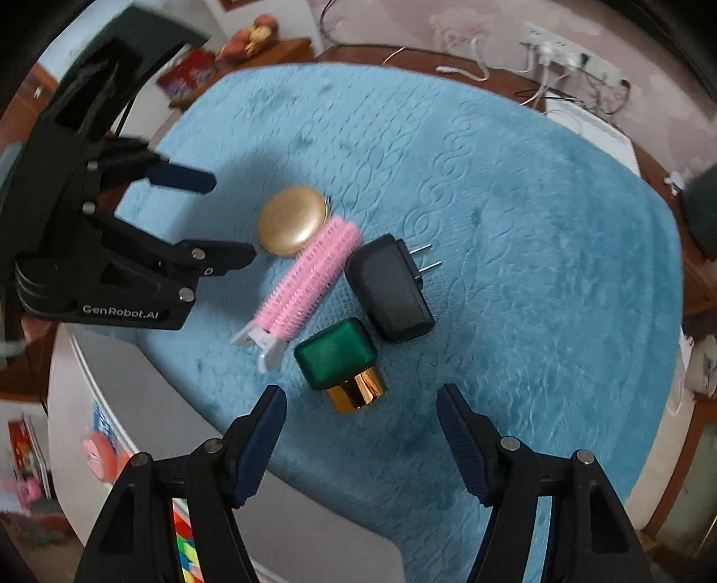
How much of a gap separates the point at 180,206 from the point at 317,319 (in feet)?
0.646

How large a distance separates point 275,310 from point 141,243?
0.277ft

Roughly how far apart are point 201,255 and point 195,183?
86 millimetres

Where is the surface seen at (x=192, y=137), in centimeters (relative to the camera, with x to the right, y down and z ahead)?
(-21.3, -22.4, 24.2)

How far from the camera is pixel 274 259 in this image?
0.183 meters

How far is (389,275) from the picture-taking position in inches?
5.66

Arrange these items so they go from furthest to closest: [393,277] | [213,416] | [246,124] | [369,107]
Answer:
[246,124] → [369,107] → [213,416] → [393,277]

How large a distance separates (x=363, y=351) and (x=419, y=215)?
0.331 feet

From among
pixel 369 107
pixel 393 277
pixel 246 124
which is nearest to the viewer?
pixel 393 277

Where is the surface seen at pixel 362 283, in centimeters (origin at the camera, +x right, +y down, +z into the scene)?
(0.0, -1.8, 14.6)

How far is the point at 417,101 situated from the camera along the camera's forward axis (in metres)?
0.195

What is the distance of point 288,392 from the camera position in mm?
164

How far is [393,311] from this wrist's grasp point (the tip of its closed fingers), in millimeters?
43

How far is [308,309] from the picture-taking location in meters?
0.161

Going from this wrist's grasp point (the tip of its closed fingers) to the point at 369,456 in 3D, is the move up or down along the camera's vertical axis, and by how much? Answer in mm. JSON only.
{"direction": "down", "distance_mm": 46}

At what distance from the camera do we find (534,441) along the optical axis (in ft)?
0.436

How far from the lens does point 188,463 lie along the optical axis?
0.060 m

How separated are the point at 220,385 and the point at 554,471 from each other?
0.641ft

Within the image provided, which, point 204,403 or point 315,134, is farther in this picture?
point 315,134

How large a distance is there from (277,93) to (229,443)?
341 mm

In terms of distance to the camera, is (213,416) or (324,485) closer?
(324,485)

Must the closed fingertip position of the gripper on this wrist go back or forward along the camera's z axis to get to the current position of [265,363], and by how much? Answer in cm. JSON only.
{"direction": "forward", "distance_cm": 2.0}

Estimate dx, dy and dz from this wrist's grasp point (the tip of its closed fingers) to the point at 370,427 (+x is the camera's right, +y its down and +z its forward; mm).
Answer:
(3, 28, 23)

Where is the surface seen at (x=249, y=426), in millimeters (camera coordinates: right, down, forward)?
(-38, 37, 83)

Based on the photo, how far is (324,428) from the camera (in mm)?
156

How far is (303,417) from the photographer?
0.159 m

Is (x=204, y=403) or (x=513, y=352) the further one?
(x=204, y=403)
